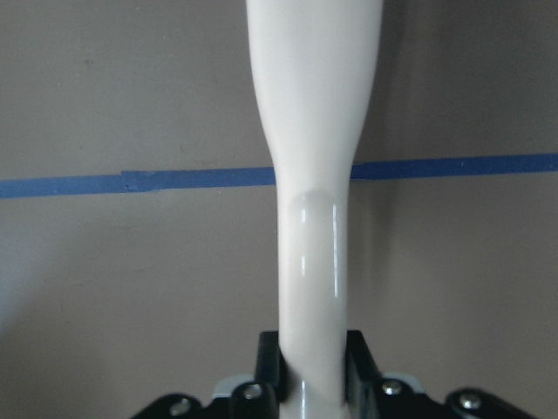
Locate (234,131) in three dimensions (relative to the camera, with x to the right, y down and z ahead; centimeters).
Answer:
(-2.4, -3.6, 19.4)

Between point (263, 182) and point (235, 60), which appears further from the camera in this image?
point (263, 182)

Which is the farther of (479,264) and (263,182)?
(479,264)

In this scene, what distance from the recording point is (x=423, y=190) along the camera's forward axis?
0.21 meters

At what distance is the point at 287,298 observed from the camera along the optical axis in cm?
13.6

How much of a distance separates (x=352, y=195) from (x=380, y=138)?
3.2 cm

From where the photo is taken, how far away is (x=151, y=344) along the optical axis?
0.25 m

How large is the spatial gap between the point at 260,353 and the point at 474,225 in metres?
0.14

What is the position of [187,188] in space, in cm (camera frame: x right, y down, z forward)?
(-4.9, -0.9, 20.5)

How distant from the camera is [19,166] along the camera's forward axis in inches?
7.78

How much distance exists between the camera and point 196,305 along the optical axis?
23.5 centimetres

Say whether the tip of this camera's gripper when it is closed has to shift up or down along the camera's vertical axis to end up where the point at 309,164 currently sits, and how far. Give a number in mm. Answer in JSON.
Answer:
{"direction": "up", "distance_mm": 74}

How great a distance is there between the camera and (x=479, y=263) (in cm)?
22.9

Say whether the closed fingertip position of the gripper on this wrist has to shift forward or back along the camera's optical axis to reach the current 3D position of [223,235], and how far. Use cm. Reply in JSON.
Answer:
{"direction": "forward", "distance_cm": 5.7}

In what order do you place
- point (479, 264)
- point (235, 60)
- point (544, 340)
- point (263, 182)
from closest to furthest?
1. point (235, 60)
2. point (263, 182)
3. point (479, 264)
4. point (544, 340)

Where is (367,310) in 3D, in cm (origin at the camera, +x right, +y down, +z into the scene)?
(5.0, 6.2, 24.0)

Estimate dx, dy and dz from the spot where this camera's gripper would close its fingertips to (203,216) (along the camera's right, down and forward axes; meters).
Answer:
(-0.053, -0.055, 0.052)

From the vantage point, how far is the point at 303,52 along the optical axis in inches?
4.95

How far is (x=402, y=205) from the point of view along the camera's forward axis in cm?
21.2

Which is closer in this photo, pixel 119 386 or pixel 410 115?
pixel 410 115

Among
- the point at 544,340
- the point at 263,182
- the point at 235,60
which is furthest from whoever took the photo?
the point at 544,340

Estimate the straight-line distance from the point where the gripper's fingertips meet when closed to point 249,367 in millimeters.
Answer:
110

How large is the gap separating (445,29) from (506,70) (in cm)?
3.6

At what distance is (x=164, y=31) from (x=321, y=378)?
153 millimetres

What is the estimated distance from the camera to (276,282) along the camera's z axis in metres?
0.23

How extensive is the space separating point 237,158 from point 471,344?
0.614 feet

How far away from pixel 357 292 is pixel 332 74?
144 millimetres
